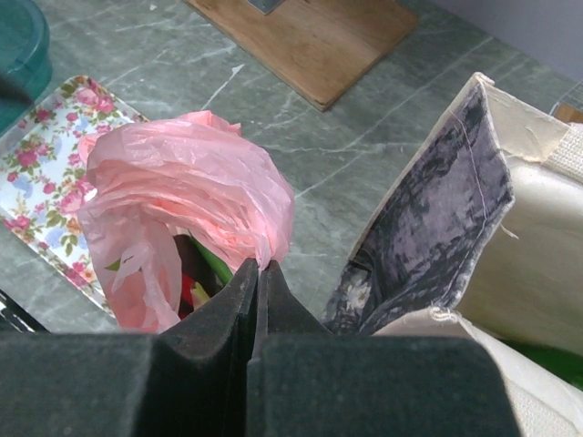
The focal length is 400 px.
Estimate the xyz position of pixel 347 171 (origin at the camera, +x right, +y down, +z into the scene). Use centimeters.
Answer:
(7.4, -6.2, 52.9)

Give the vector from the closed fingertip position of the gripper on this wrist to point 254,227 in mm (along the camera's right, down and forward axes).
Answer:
(-2, -15, -4)

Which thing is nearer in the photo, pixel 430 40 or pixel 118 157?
pixel 118 157

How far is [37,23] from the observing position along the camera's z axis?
48.3cm

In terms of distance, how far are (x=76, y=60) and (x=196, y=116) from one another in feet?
1.69

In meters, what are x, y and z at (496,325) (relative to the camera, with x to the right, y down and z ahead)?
(0.232, 0.121, 0.454)

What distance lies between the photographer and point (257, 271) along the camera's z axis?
12.7 centimetres

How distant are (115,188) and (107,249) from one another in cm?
3.1

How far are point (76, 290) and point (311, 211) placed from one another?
0.987 ft

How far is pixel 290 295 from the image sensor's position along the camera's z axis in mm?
104

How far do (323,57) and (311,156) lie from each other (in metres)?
0.16

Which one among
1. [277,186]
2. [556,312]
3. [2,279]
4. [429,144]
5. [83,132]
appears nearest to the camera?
[277,186]

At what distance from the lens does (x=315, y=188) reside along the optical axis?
0.52 metres

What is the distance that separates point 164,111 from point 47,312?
29.6 centimetres

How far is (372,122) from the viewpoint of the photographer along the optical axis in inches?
21.87

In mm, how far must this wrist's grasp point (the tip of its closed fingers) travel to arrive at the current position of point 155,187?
54

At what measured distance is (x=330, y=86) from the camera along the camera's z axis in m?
0.56

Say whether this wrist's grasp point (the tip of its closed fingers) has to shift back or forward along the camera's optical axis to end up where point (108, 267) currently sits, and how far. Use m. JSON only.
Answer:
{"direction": "forward", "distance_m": 0.033}

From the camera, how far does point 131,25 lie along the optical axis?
0.59 m

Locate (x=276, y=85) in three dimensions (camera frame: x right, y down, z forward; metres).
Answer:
(-0.022, -0.192, 0.567)

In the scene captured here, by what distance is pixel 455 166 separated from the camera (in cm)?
25.4

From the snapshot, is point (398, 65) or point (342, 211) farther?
point (398, 65)

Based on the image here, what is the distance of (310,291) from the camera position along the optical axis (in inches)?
18.71

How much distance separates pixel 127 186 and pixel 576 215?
25.7 centimetres

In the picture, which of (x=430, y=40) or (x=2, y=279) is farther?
(x=430, y=40)

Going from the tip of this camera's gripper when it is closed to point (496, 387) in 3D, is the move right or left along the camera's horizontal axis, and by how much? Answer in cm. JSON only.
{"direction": "right", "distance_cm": 2.8}

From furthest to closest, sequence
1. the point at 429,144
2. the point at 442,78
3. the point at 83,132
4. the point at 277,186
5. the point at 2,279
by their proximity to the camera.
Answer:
the point at 442,78 > the point at 83,132 > the point at 2,279 > the point at 429,144 > the point at 277,186
